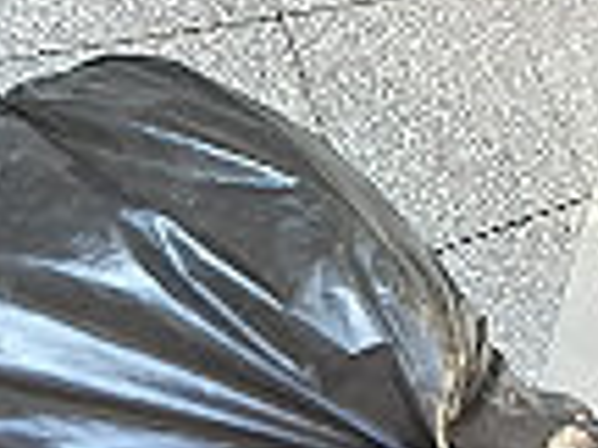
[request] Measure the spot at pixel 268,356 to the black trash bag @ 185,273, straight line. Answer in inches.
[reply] In the real scene, the spot at pixel 268,356 and the black trash bag @ 185,273 are separated by 1.3in, point to point.
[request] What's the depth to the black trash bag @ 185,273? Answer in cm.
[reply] The black trash bag @ 185,273 lies at roughly 13.4cm from the camera.
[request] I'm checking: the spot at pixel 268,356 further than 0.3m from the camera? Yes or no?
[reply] no
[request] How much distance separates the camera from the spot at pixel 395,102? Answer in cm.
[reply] From the lens, the spot at pixel 395,102 is about 103.6cm away.
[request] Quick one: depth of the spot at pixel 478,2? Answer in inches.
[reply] Along the camera's viewing axis, the spot at pixel 478,2 is 45.6in out.
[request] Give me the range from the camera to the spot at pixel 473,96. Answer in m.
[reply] The distance from the camera to the spot at pixel 473,96 is 1.092m.
